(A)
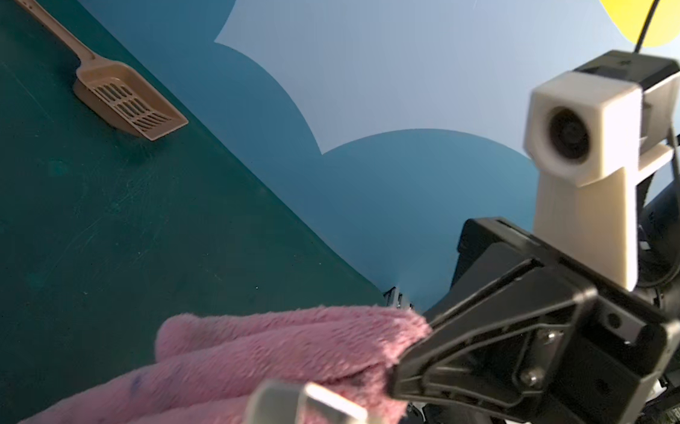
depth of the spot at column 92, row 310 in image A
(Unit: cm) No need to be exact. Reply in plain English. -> The camera is 35 cm from the spot at column 92, row 310 in image A.
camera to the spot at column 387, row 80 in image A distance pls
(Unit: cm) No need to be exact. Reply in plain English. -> 57 cm or so.
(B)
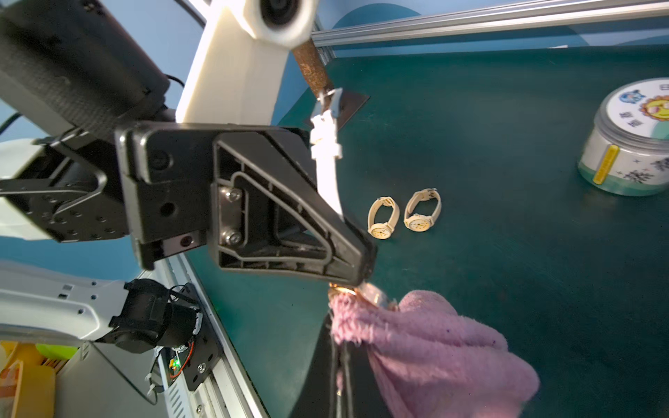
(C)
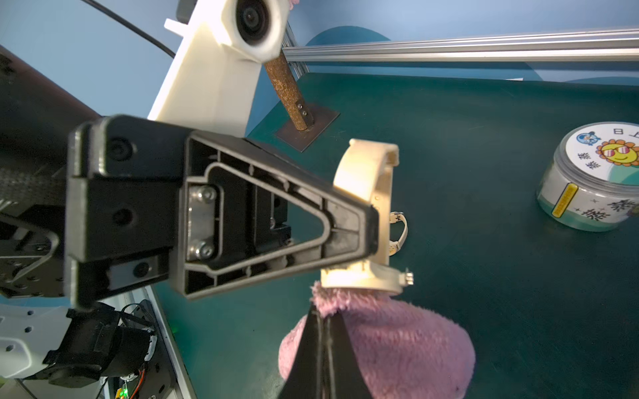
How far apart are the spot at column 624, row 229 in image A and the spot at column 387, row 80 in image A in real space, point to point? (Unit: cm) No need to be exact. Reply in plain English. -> Roughly 46 cm.
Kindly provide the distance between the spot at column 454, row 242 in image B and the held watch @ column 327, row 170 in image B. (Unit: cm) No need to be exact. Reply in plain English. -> 30 cm or so.
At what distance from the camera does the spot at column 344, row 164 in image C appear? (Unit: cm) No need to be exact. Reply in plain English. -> Somewhere near 9 cm.
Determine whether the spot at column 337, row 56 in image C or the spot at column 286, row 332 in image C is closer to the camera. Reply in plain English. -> The spot at column 286, row 332 in image C is closer.
